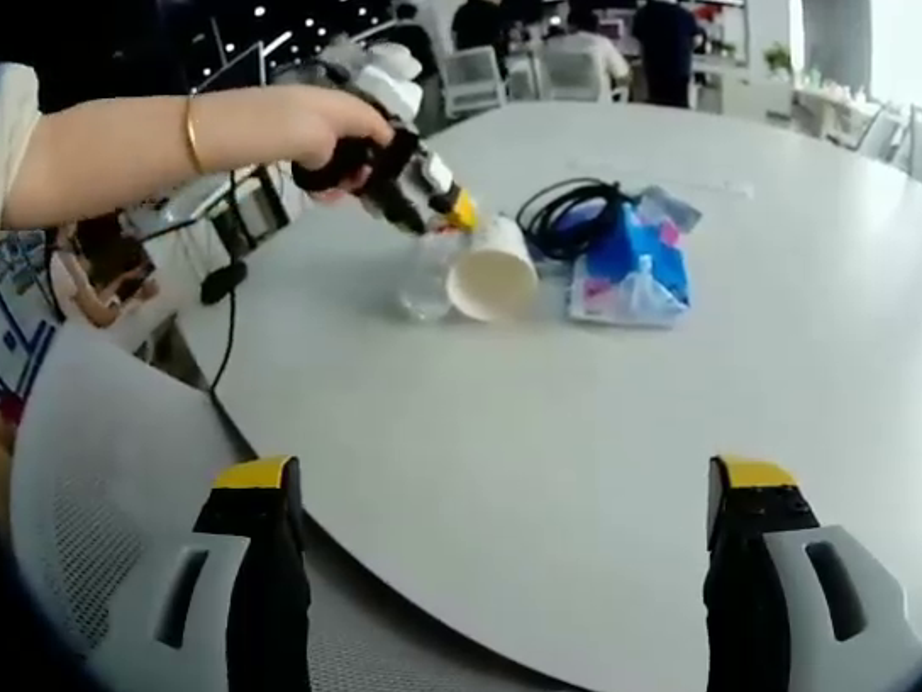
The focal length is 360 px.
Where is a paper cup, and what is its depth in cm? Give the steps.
Position in the image: (492, 277)
Edges: (462, 251), (534, 296)
Span in pixels = sqrt((534 - 462)^2 + (296 - 251)^2) = 85 px
Real span: about 6.8 cm
Distance from the camera = focal length * real span / span in pixels = 360 * 6.8 / 85 = 28.8 cm
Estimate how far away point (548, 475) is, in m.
0.196
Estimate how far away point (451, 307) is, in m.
0.327
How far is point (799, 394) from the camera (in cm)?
19.1
